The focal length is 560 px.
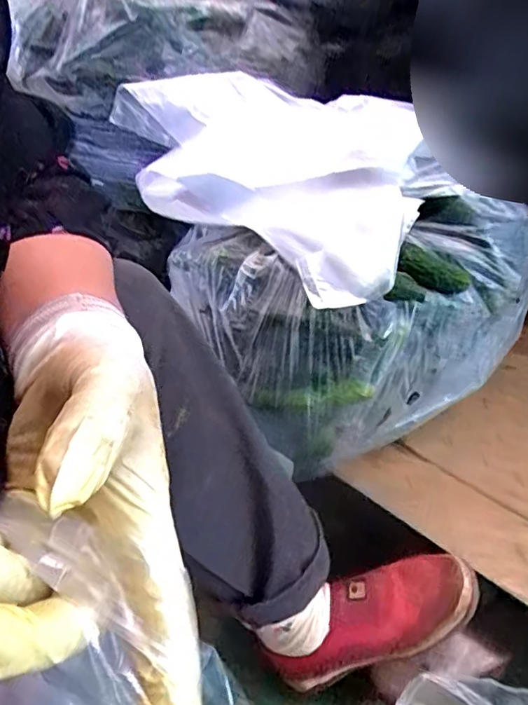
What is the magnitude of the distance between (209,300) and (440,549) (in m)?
0.336

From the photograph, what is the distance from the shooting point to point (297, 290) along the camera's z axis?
0.499 metres

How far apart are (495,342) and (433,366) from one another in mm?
110

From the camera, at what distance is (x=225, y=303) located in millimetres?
531

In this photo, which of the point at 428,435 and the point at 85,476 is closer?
the point at 85,476

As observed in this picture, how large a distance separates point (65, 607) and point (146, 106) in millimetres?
558

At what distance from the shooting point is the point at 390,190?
47.2 cm

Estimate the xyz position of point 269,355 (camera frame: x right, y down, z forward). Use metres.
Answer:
(0.005, 0.003, 0.509)

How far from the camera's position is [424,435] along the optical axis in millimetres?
663

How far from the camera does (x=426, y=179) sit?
585 mm

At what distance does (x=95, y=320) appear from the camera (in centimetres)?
25.9

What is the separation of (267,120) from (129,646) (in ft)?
1.884

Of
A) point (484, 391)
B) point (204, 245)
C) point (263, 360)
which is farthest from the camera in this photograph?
point (484, 391)

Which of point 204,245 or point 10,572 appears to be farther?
point 204,245

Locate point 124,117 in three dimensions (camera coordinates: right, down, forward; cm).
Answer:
(-16.1, -27.2, 64.7)

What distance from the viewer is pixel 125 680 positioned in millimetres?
185

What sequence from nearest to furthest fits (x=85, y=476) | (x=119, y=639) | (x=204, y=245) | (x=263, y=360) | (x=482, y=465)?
1. (x=85, y=476)
2. (x=119, y=639)
3. (x=263, y=360)
4. (x=204, y=245)
5. (x=482, y=465)

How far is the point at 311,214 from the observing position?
51.8 cm

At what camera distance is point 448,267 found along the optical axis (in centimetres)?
53.7

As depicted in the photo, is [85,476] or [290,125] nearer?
[85,476]

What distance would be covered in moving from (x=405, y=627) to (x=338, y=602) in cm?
6.6

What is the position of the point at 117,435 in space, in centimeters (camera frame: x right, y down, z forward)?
(-4.6, 2.6, 17.6)

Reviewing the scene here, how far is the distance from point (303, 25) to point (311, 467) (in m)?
0.661
